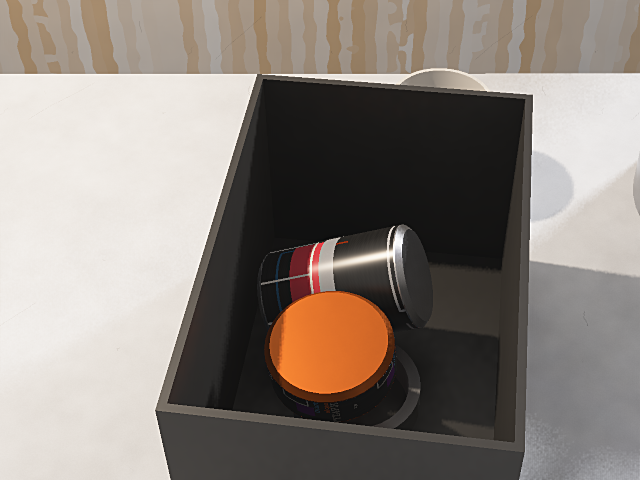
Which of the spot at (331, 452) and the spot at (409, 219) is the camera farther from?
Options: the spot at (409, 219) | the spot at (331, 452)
the spot at (409, 219)
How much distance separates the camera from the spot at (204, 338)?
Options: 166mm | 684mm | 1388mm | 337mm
684mm
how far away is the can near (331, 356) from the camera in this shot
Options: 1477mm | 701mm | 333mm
701mm
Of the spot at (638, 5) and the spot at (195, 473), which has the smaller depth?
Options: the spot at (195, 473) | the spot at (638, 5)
the spot at (195, 473)
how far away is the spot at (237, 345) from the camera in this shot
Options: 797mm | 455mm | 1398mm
797mm
